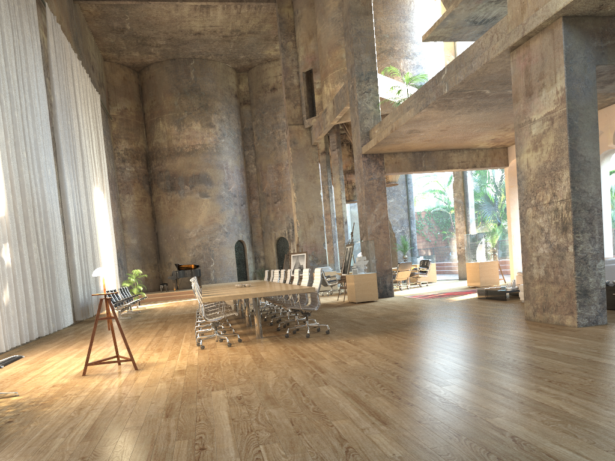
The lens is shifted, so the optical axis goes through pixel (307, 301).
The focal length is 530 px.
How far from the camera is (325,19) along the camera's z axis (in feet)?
58.1

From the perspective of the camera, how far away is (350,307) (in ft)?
40.3

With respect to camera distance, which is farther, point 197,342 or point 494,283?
point 494,283

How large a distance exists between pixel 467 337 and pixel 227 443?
4.19m

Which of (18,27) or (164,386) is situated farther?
(18,27)

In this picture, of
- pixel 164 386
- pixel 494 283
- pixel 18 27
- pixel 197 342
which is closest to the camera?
pixel 164 386

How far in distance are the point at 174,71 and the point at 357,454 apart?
26613mm

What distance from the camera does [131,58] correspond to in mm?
25222

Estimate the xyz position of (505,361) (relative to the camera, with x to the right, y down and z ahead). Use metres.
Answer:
(1.93, 0.58, 5.15)

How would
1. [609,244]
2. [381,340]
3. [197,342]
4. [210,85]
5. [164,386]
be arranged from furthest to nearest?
[609,244] → [210,85] → [197,342] → [381,340] → [164,386]

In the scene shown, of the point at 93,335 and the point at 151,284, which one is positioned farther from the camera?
the point at 151,284

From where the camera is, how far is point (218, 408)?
4.30 metres

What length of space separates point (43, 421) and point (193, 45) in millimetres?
23987

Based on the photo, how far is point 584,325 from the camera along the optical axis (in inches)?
266

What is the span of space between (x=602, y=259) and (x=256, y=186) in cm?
2360

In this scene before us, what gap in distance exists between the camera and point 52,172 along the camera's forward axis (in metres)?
13.1

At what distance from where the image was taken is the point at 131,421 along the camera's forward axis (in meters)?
4.15

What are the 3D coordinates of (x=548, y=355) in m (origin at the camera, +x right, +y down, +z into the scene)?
(2.39, 0.53, 5.25)

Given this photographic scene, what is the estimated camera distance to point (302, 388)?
4757mm

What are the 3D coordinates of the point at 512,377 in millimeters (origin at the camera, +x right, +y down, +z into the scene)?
(1745, 642, 4489)

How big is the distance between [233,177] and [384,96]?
521 inches

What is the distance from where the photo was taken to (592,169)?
6.65m

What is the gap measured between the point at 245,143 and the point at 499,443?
27.5 meters
